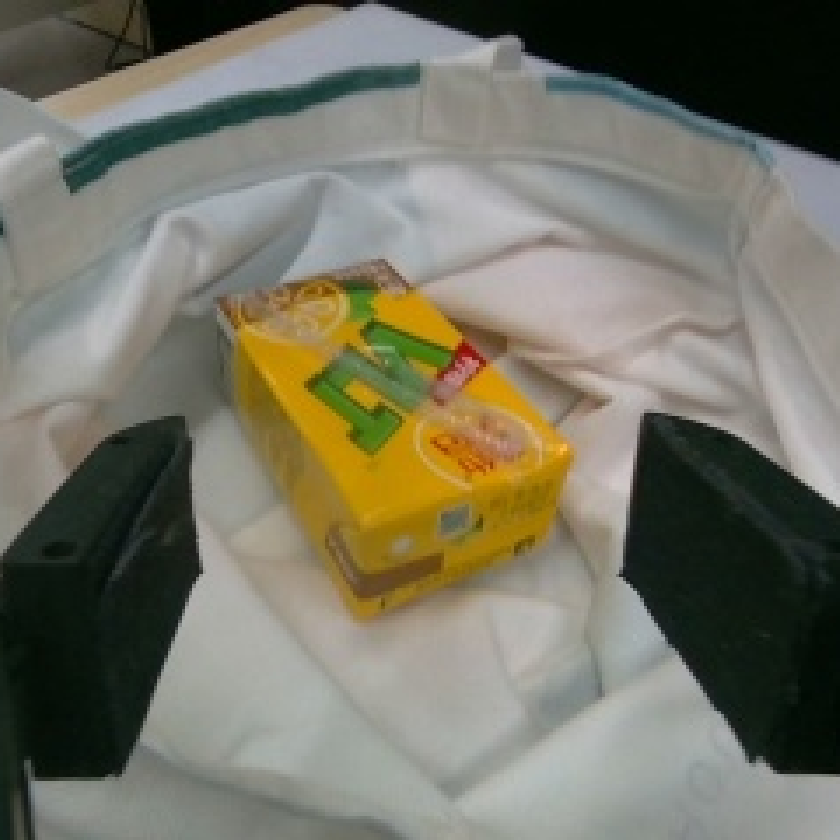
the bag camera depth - 29.1 cm.
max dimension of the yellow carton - 10.8 cm.
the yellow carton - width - 7.0 cm.
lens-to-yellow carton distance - 19.7 cm.
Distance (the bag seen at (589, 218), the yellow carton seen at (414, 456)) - 14.9 cm.
